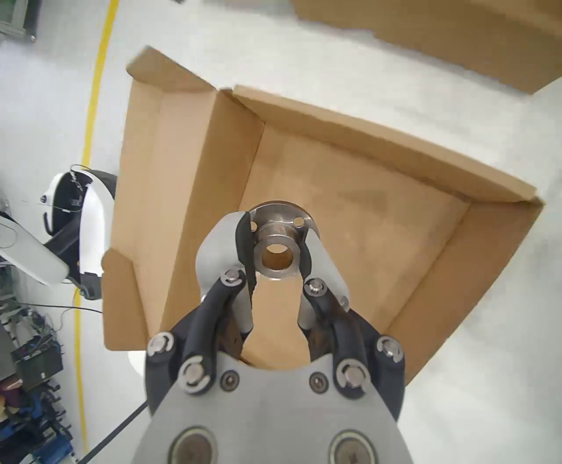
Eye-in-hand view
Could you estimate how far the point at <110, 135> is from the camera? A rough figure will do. 131 cm.
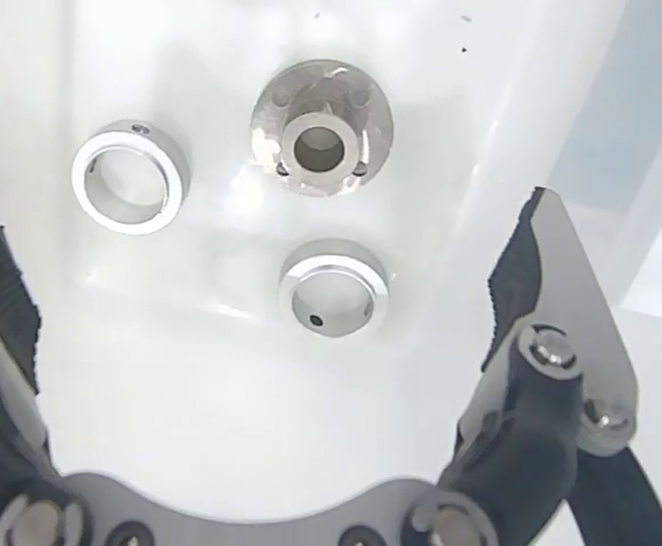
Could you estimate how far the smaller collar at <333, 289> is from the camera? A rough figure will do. 25 cm.
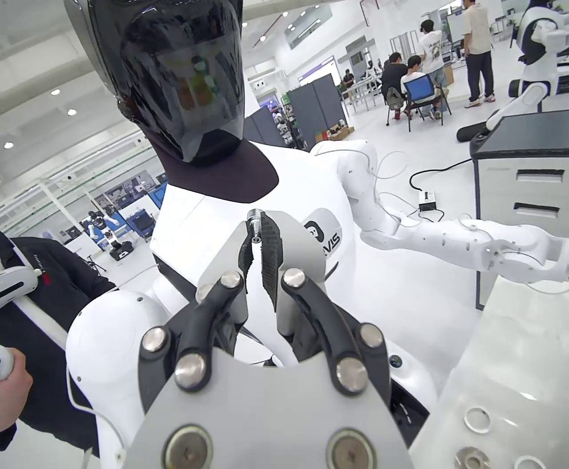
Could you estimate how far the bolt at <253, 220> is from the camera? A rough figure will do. 13 cm.
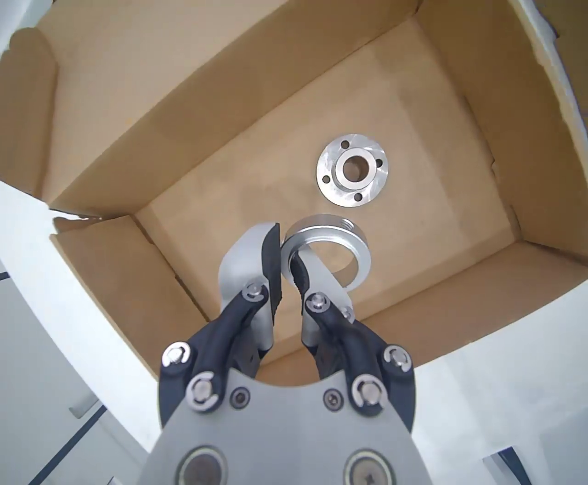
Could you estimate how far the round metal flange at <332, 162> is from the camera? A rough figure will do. 17 cm.
